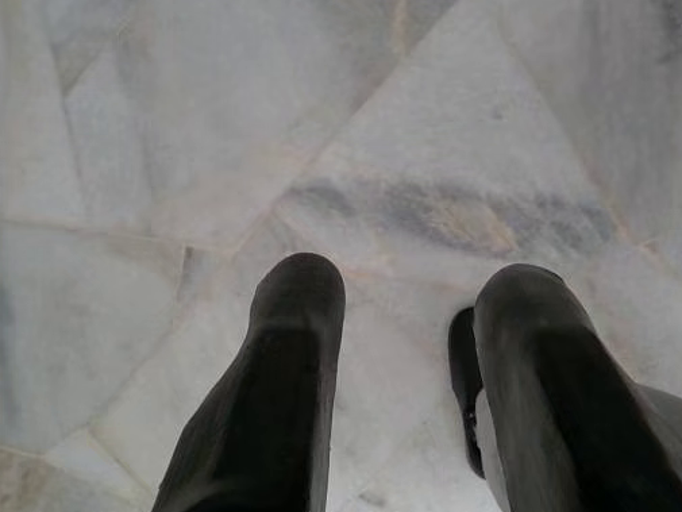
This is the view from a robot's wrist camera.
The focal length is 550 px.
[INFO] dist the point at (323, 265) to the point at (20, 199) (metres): 0.807
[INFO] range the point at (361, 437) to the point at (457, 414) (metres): 0.118
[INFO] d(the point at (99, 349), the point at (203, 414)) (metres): 0.743
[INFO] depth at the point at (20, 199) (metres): 0.781
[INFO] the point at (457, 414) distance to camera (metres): 0.626
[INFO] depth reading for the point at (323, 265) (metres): 0.108
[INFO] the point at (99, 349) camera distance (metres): 0.738
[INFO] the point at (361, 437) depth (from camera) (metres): 0.649
